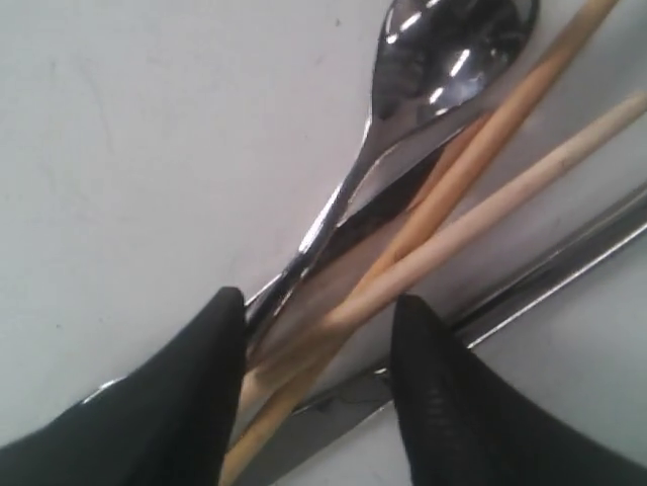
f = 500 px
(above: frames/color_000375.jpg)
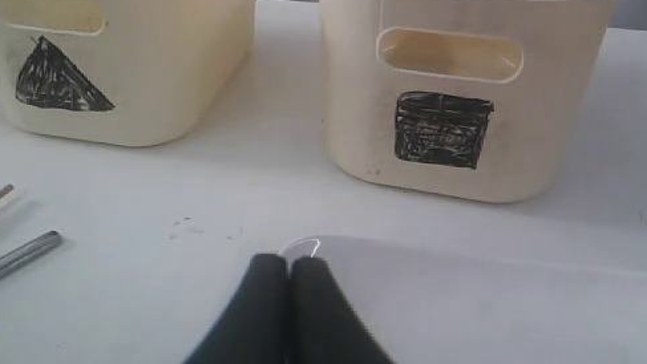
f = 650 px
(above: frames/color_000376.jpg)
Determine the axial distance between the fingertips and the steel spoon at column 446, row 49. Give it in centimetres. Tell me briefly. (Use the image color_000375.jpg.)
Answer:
About 1.6 cm, forward only.
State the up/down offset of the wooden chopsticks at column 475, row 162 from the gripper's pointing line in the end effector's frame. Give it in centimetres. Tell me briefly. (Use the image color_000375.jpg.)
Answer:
About 4.5 cm up.
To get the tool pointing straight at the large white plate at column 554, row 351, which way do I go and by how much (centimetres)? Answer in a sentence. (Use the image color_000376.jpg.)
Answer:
Shift it 13.7 cm right and 15.0 cm down.
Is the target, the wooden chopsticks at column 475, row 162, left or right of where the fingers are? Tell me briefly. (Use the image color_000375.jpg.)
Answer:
Going by the photo, right.
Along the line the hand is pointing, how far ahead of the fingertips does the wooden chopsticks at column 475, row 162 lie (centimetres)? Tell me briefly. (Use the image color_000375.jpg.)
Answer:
Roughly 1.0 cm ahead of the tips.
